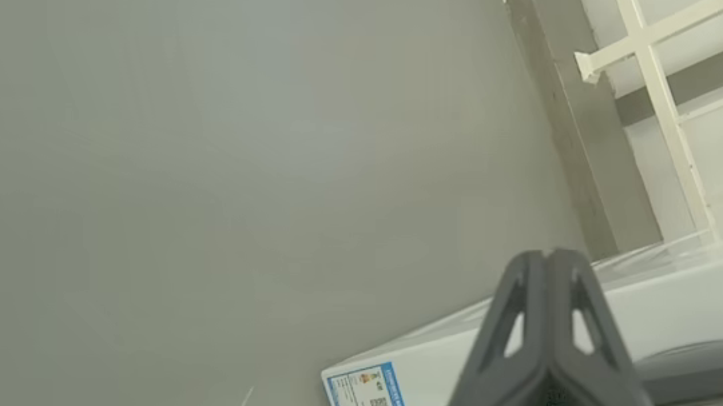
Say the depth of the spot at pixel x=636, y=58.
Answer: 1.115 m
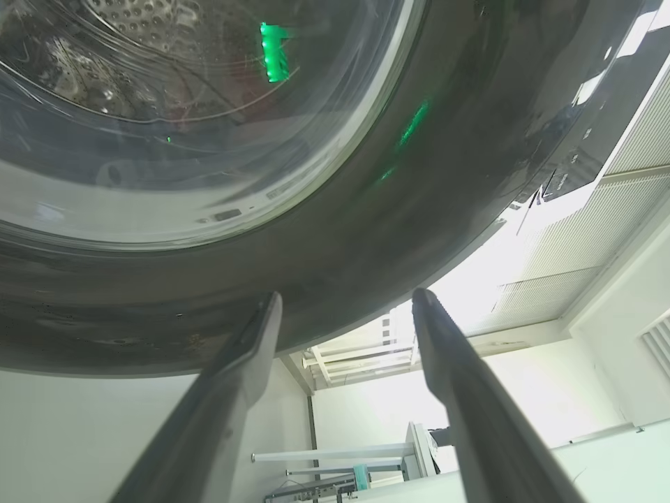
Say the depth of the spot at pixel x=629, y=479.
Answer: 1.126 m
